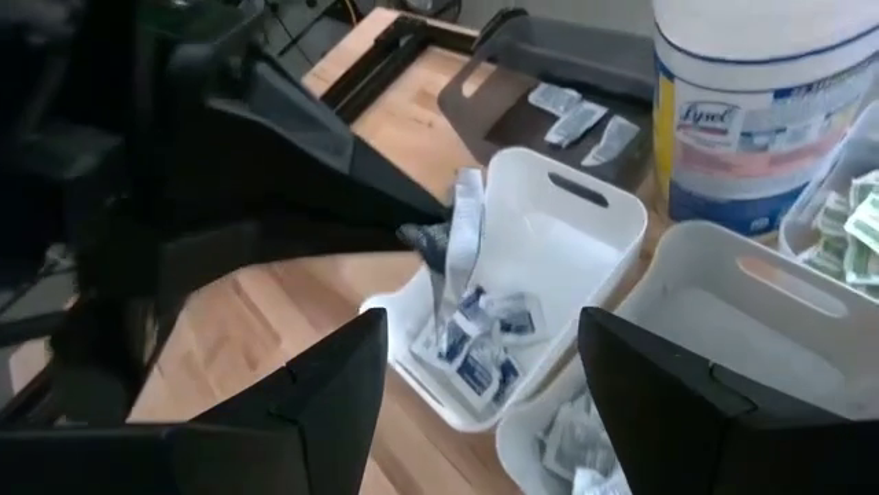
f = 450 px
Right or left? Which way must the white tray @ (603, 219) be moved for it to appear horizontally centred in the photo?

left

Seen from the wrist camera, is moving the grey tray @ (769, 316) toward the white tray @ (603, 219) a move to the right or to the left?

left

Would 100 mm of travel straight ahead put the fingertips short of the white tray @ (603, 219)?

Yes

